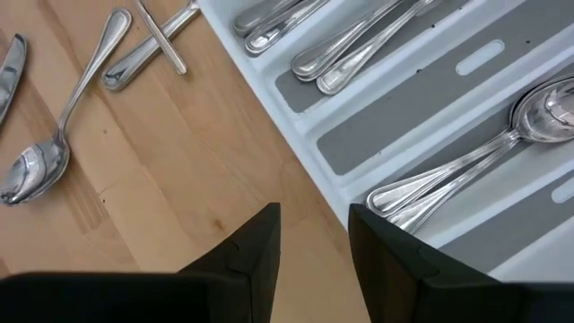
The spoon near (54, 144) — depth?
About 233mm.
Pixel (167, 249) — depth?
About 230mm.
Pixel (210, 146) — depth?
About 235mm.
